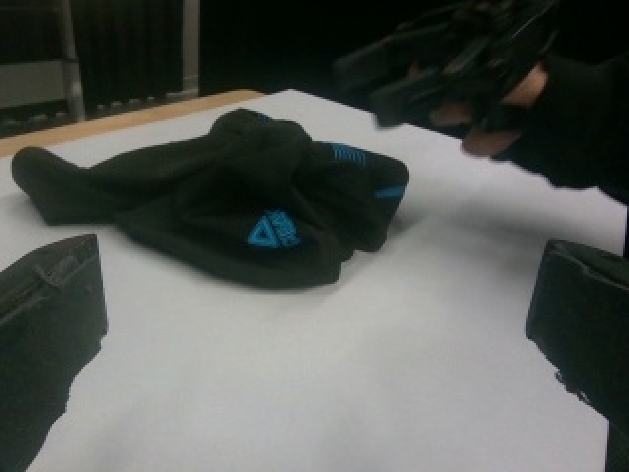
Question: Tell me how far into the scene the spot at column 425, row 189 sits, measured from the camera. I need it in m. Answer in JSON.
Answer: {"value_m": 0.462}

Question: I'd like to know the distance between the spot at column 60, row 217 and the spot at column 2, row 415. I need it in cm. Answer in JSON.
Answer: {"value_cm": 29.1}

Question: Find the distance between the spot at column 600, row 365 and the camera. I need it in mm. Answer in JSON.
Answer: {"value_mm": 78}

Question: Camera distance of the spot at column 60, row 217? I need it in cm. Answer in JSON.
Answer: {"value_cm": 30.5}

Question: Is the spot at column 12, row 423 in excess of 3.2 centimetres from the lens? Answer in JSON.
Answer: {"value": true}

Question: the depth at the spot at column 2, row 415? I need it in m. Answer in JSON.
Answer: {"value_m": 0.056}

